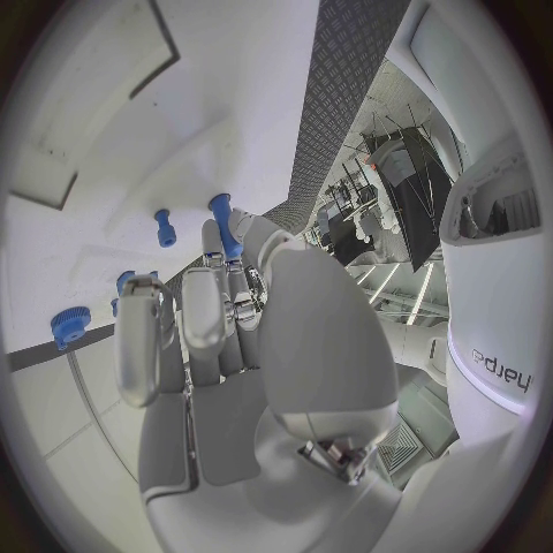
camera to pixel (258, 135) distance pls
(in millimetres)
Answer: 90 millimetres
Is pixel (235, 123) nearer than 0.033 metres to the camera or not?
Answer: no
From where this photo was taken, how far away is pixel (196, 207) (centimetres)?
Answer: 11.8 centimetres
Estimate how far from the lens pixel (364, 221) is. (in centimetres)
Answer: 202.9 centimetres
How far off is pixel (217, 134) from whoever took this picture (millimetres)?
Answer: 70 millimetres
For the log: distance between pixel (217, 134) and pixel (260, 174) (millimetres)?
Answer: 68 millimetres
